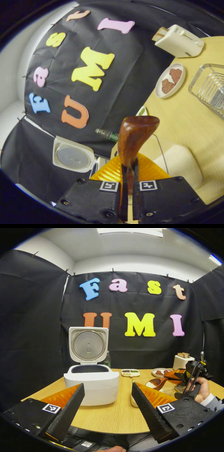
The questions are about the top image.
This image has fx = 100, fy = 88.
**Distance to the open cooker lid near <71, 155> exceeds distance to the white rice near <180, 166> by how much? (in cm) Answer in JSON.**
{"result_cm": 32}

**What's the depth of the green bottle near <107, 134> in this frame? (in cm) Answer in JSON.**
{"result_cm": 63}

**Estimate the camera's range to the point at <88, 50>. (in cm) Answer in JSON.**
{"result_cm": 65}

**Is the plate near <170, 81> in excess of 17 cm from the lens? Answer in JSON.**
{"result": true}

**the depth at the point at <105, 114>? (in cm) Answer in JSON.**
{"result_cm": 87}

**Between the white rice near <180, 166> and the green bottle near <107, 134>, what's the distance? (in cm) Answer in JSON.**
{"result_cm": 52}

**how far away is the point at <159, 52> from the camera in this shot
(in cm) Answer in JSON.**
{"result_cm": 53}

